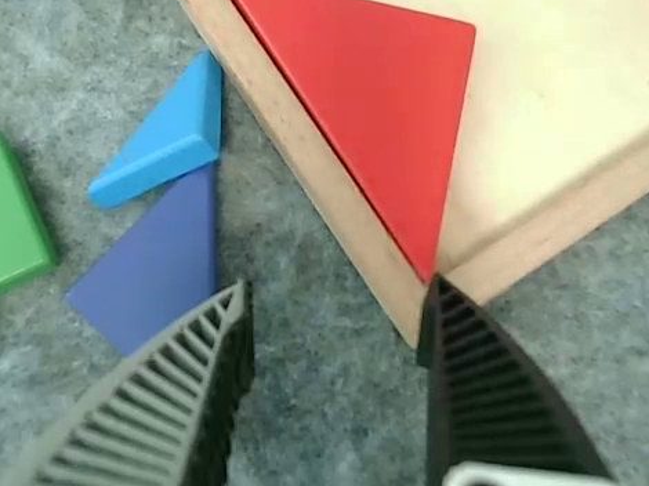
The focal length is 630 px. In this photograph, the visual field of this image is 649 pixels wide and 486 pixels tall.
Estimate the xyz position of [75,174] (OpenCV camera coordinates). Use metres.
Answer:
(-0.063, -0.017, 0.156)

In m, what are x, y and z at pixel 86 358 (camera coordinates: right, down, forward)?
(-0.056, 0.027, 0.148)

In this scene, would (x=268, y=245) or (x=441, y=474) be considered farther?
(x=268, y=245)

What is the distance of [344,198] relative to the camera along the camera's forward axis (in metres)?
0.148

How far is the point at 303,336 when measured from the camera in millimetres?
152

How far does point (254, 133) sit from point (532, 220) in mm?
72

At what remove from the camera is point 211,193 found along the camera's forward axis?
0.145 meters

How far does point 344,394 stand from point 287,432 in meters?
0.016

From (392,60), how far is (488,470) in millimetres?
102

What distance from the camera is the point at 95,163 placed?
15.5 cm

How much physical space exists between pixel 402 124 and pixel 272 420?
0.077 m

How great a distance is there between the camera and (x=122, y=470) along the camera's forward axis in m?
0.080

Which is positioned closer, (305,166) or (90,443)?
(90,443)

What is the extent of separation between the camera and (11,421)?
0.483ft

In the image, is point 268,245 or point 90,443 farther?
point 268,245

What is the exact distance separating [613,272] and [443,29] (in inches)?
2.95

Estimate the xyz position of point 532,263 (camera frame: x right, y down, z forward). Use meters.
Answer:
(0.049, 0.005, 0.151)

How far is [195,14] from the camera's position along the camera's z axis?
0.151 m

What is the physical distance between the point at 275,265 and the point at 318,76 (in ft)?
0.155

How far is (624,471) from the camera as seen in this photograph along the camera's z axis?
0.521 feet

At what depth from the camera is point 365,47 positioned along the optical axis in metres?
0.153
